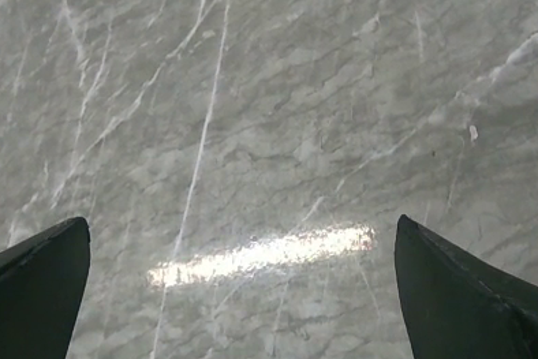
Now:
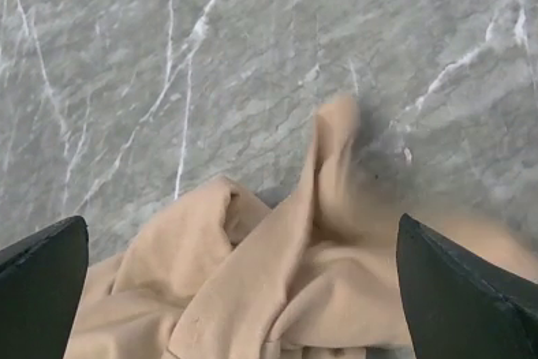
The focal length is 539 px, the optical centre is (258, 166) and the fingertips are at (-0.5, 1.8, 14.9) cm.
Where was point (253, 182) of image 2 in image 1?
[289, 142]
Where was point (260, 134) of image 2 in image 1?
[303, 88]
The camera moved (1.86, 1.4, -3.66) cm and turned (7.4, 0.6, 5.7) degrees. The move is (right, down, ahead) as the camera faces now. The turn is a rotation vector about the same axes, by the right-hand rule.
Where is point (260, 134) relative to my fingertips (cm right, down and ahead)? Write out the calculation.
Same point in image 1: (303, 88)
Lens distortion: small
Corrected for the turn = (303, 88) rotated by (-7.4, -0.6, -5.7) degrees = (292, 154)
Shift in x = 292 − 260 = 32 px
Pixels from centre = 292 − 258 = 34 px
Depth = (focal length × move right − pixels from centre × move ahead) ÷ shift = (539 × 1.86 − 34 × (-3.66)) ÷ 32 = (1002.54 − (-124.44)) ÷ 32 = 1126.98 ÷ 32 = 35.2 cm
Right of the camera = (x − centre x) × depth ÷ focal length = (260 − 258) × 35.2 ÷ 539 = 0.1 cm
Down from the camera = (y − centre y) × depth ÷ focal length = (134 − 166) × 35.2 ÷ 539 = -2.1 cm
Offset = (right, down, depth) − fingertips = (0.1, -2.1, 35.2) − (-0.5, 1.8, 14.9) = (0.6, -3.9, 20.3) cm
If I closed now, would that point be between the fingertips? no
